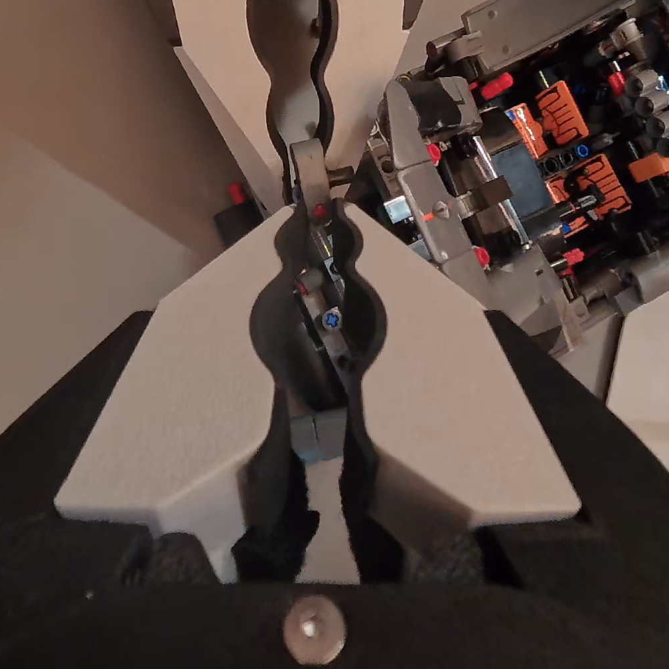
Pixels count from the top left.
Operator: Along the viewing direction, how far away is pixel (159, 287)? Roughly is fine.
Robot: About 0.19 metres.
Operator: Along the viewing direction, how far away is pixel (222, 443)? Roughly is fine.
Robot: About 0.07 metres.
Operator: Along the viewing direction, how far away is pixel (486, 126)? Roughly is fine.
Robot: About 0.18 metres.
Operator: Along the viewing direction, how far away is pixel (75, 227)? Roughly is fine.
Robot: About 0.18 metres.
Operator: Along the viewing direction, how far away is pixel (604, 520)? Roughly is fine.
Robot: About 0.07 metres.
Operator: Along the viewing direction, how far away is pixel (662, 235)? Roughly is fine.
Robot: About 0.20 metres.
